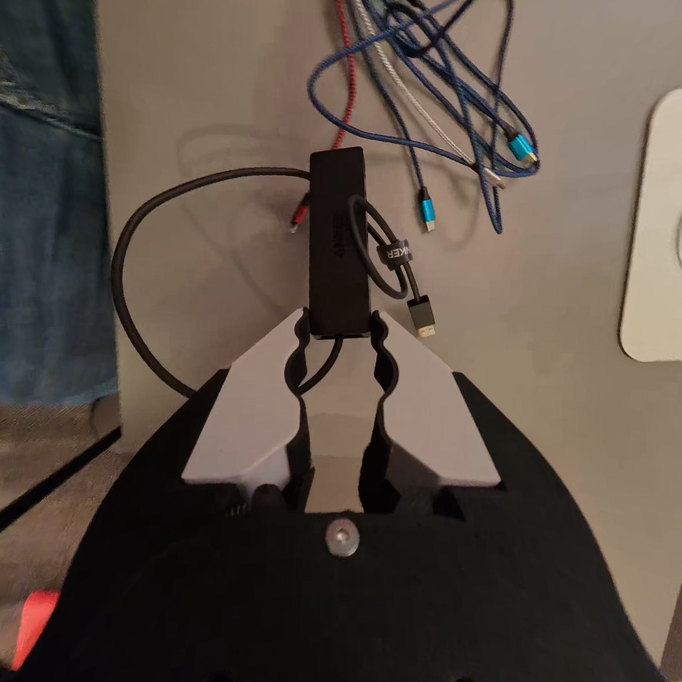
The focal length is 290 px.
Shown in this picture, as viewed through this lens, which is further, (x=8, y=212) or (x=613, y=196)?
(x=613, y=196)

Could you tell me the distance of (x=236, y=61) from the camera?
183 mm

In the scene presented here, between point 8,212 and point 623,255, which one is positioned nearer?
point 8,212

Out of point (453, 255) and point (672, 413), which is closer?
point (453, 255)

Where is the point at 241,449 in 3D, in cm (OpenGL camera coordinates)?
(-2.4, -2.6, -6.8)

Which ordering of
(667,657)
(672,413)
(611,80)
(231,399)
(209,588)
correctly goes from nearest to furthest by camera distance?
(209,588)
(231,399)
(611,80)
(672,413)
(667,657)

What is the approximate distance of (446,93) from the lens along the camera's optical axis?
0.208m

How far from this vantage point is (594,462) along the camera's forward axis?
28.1 cm

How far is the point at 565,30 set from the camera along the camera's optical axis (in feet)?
0.709

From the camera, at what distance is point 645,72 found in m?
0.232

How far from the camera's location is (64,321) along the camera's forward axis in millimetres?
229

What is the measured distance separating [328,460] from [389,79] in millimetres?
287

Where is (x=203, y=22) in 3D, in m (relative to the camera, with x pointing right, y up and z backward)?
(-0.085, 0.197, -0.177)

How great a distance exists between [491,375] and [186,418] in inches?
9.59

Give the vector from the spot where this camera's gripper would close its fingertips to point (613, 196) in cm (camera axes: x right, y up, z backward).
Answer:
(23.1, 10.8, -9.1)

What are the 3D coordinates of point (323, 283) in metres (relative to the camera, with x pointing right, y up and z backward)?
(-0.009, 0.030, -0.148)

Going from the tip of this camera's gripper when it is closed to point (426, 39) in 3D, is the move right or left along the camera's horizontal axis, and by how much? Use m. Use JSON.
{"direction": "right", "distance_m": 0.060}

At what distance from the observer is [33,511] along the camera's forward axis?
86.1cm

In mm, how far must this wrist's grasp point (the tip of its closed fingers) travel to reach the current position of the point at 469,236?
143

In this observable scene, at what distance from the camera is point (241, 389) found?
0.085 metres

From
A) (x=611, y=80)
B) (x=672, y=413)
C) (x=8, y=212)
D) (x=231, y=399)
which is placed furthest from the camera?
(x=672, y=413)

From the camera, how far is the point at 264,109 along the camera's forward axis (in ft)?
0.622

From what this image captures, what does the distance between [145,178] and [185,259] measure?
0.177ft

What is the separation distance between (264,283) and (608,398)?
332 millimetres

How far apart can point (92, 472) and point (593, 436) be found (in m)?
1.203

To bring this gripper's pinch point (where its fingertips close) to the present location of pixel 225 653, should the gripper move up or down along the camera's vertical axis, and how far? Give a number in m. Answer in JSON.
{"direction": "down", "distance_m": 0.056}

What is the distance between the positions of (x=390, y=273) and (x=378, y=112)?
11.2 centimetres
